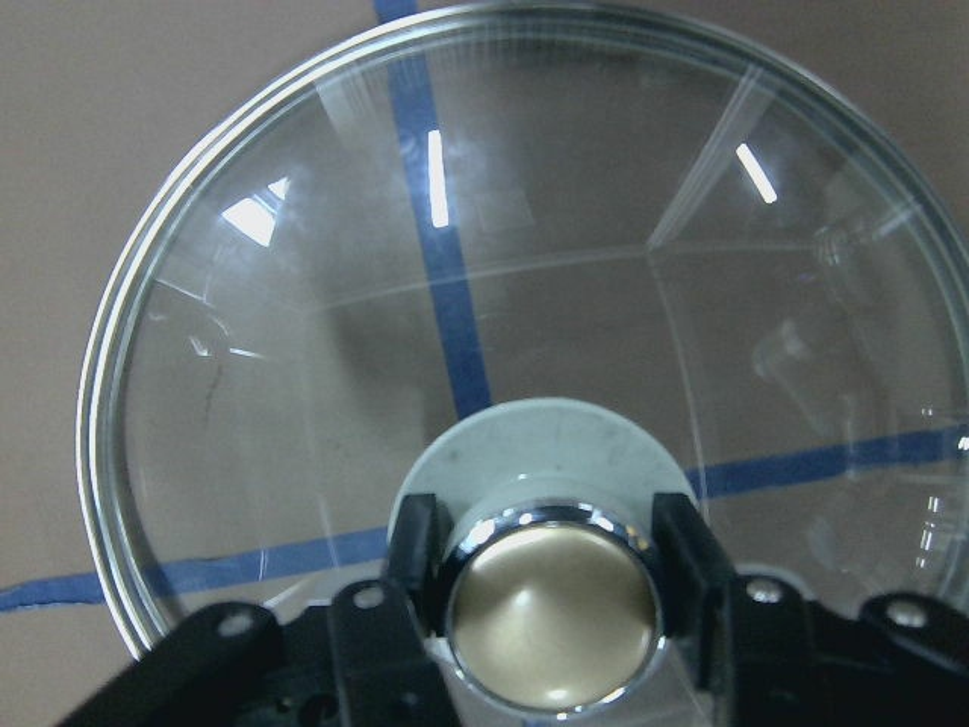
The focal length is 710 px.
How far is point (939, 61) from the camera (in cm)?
17.1
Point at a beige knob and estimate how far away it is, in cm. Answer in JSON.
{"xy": [553, 606], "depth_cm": 13.2}
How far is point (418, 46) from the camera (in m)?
0.17
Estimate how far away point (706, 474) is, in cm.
19.8
